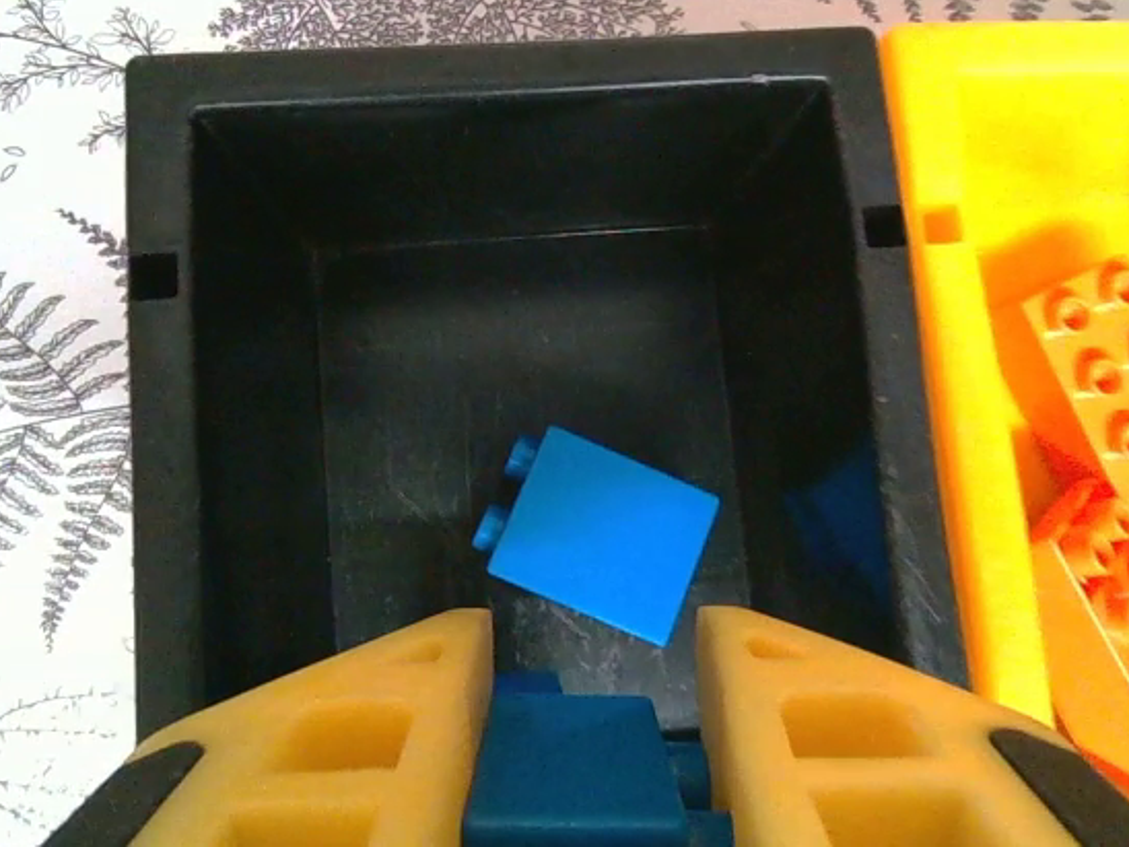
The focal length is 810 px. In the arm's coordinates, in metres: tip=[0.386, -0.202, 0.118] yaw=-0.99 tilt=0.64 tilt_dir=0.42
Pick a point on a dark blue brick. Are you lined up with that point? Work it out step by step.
Dark blue brick: pixel (571, 763)
Where the gripper would land if lowered vertically: (552, 587)
Offset right in the image ~ -0.004 m
Offset up in the image ~ -0.007 m
Image right, in the arm's axes = (cos(yaw), sin(yaw)) = (cos(-0.99), sin(-0.99)) = (0.549, -0.836)
Image up, in the arm's axes = (-sin(yaw), cos(yaw)) = (0.836, 0.549)
Move = offset right * image right + offset up * image up = -0.004 * (0.549, -0.836) + (-0.007) * (0.836, 0.549) = (-0.008, 0.000) m
Target = tip + move = (0.386, -0.202) + (-0.008, 0.000) = (0.378, -0.202) m
Distance to move = sqrt((-0.008)**2 + 0.000**2) = 0.008 m
Lined up (within 0.02 m)? 0.008 < 0.02, so yes
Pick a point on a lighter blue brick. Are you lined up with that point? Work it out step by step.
Lighter blue brick: pixel (600, 532)
Where the gripper would land if lowered vertically: (552, 587)
Offset right in the image ~ 0.010 m
Offset up in the image ~ 0.010 m
Image right, in the arm's axes = (cos(yaw), sin(yaw)) = (cos(-0.99), sin(-0.99)) = (0.549, -0.836)
Image up, in the arm's axes = (-sin(yaw), cos(yaw)) = (0.836, 0.549)
Move = offset right * image right + offset up * image up = 0.010 * (0.549, -0.836) + 0.010 * (0.836, 0.549) = (0.014, -0.003) m
Target = tip + move = (0.386, -0.202) + (0.014, -0.003) = (0.400, -0.205) m
Distance to move = sqrt(0.014**2 + (-0.003)**2) = 0.014 m
Lined up (within 0.02 m)? 0.014 < 0.02, so yes
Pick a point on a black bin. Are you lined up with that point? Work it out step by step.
Black bin: pixel (159, 371)
Where the gripper would land if lowered vertically: (552, 587)
Offset right in the image ~ -0.059 m
Offset up in the image ~ 0.036 m
Image right, in the arm's axes = (cos(yaw), sin(yaw)) = (cos(-0.99), sin(-0.99)) = (0.549, -0.836)
Image up, in the arm's axes = (-sin(yaw), cos(yaw)) = (0.836, 0.549)
Move = offset right * image right + offset up * image up = -0.059 * (0.549, -0.836) + 0.036 * (0.836, 0.549) = (-0.002, 0.069) m
Target = tip + move = (0.386, -0.202) + (-0.002, 0.069) = (0.384, -0.133) m
Distance to move = sqrt((-0.002)**2 + 0.069**2) = 0.069 m
Lined up (within 0.02 m)? 0.069 >= 0.02, so no
